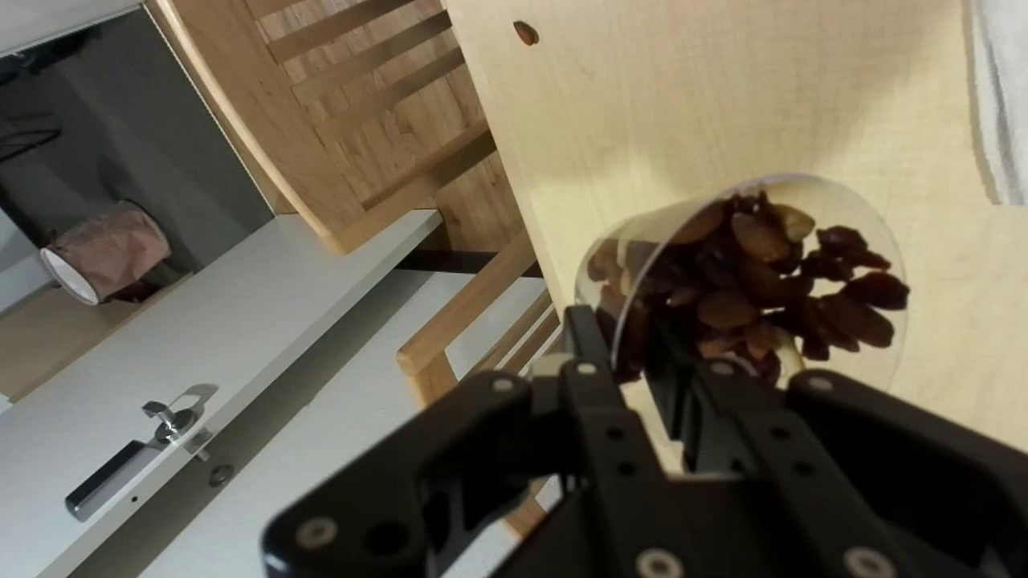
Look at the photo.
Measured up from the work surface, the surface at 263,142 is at 0.108 m.
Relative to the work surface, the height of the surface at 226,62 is 0.093 m.
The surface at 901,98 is 0.000 m above the work surface.
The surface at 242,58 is 0.077 m above the work surface.
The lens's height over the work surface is 0.424 m.
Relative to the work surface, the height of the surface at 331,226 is 0.106 m.
